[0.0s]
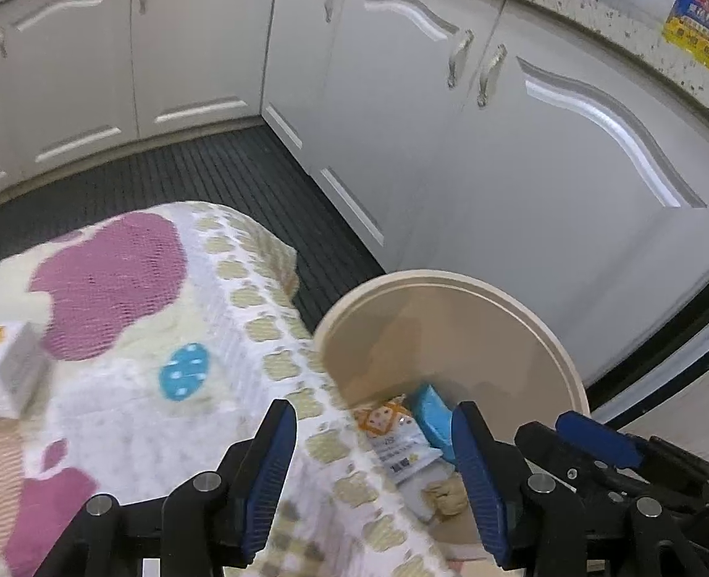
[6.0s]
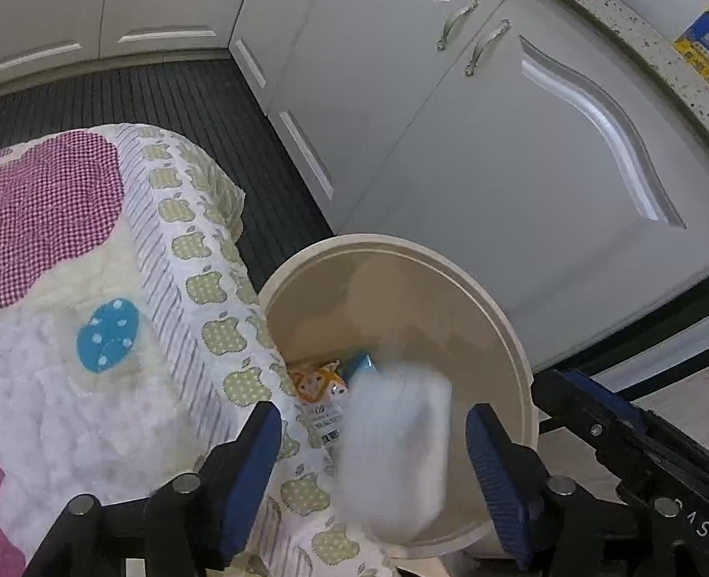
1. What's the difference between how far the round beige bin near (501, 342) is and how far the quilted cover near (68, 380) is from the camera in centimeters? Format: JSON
{"estimate_cm": 22.7}
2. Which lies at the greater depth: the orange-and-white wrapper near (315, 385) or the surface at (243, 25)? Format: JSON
{"estimate": "surface at (243, 25)"}
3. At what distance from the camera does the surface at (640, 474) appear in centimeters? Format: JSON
{"estimate_cm": 9.5}
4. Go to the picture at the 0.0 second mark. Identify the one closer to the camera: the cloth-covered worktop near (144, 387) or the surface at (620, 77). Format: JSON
{"estimate": "cloth-covered worktop near (144, 387)"}
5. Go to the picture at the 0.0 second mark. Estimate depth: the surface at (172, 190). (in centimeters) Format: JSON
{"estimate_cm": 106.0}
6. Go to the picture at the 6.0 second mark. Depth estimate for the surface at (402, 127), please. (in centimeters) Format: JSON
{"estimate_cm": 61.7}
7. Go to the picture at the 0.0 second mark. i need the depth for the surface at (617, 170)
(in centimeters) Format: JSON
{"estimate_cm": 37.2}
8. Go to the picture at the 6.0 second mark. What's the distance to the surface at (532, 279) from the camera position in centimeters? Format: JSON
{"estimate_cm": 49.2}
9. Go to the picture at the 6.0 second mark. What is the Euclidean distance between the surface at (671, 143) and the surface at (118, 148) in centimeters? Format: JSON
{"estimate_cm": 51.0}
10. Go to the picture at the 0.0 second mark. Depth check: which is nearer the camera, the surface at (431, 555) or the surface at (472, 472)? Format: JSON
{"estimate": "surface at (472, 472)"}
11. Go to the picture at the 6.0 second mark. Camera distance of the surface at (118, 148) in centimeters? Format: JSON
{"estimate_cm": 19.6}
